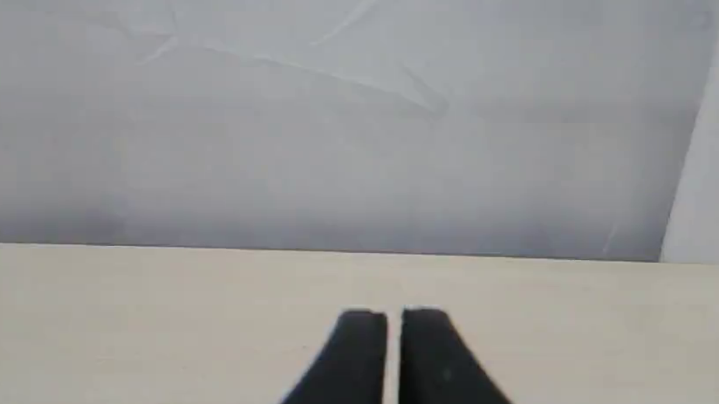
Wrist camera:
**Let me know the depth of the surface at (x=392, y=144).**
734 mm

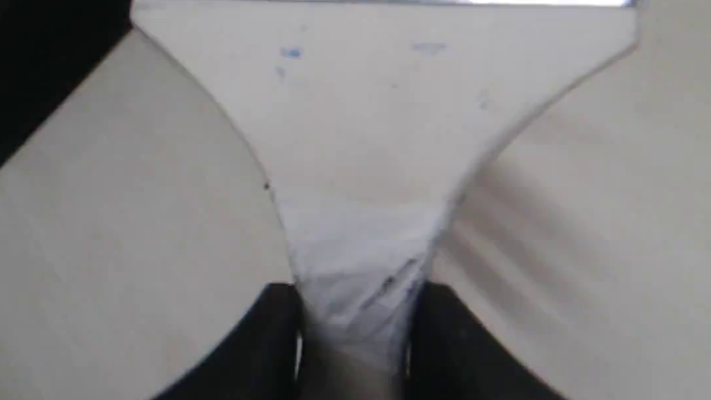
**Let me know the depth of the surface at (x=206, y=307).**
411 mm

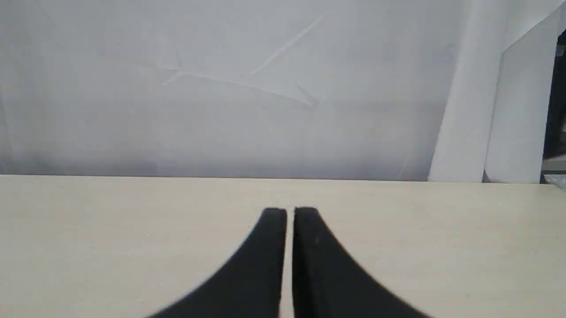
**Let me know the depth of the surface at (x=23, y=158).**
754 mm

